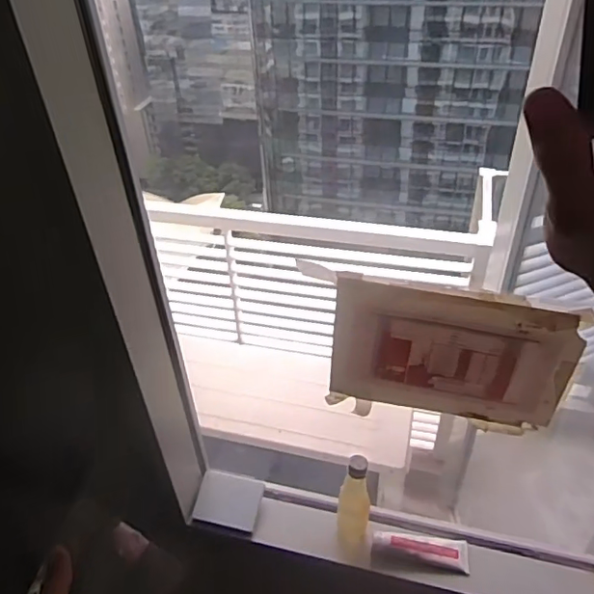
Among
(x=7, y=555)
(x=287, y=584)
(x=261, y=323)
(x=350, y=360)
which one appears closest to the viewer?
(x=350, y=360)

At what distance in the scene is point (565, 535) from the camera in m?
1.775

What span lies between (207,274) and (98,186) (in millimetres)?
1395

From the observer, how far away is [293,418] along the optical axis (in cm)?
139.4

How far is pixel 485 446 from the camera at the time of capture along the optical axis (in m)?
1.947

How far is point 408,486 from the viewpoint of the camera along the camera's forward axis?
2054 mm

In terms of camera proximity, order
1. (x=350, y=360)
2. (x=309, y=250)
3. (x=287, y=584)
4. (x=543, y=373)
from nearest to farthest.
(x=543, y=373) → (x=350, y=360) → (x=287, y=584) → (x=309, y=250)

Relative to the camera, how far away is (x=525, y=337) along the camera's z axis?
0.652m

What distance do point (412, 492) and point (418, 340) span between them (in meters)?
1.533

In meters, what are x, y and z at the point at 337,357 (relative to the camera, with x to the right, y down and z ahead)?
(0.057, 0.084, 0.760)

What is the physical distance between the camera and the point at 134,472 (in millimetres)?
835

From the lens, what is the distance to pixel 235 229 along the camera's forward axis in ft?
6.322

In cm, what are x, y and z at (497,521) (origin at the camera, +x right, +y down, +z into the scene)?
(70.1, 78.6, 192.0)

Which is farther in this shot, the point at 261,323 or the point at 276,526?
the point at 261,323

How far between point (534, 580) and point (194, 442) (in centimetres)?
63.0

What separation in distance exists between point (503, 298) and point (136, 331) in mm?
474

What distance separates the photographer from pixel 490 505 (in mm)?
1934

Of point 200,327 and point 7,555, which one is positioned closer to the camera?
point 7,555

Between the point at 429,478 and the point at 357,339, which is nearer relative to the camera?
the point at 357,339

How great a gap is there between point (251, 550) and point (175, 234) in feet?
3.861

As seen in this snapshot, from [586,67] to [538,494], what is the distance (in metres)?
1.918

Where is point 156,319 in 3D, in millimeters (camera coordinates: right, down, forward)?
(-203, 33, 794)

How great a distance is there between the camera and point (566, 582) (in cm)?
91.4
